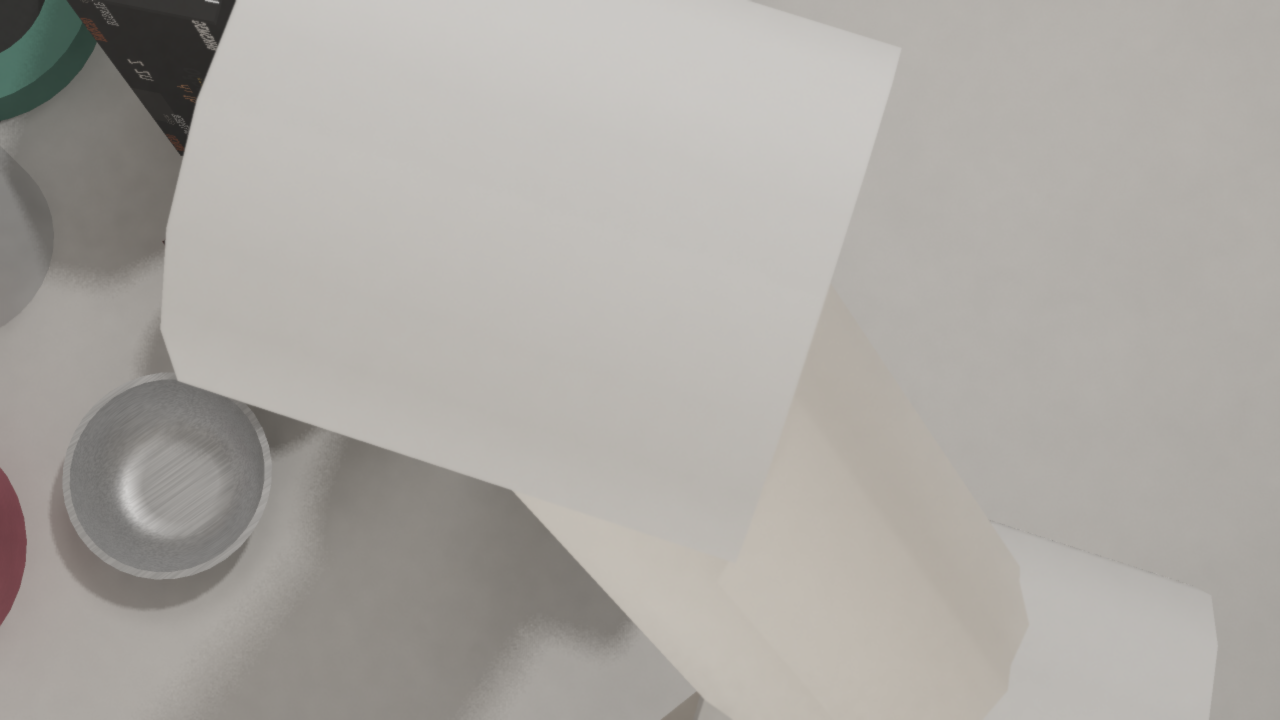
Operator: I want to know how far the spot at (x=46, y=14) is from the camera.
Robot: 86.6 cm
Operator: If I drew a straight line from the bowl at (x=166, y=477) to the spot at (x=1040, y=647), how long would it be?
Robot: 47.1 cm
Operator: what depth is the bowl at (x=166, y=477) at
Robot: 84.6 cm
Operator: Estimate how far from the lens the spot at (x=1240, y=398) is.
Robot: 85.8 cm
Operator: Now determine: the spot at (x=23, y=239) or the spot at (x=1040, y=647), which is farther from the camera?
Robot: The spot at (x=23, y=239)
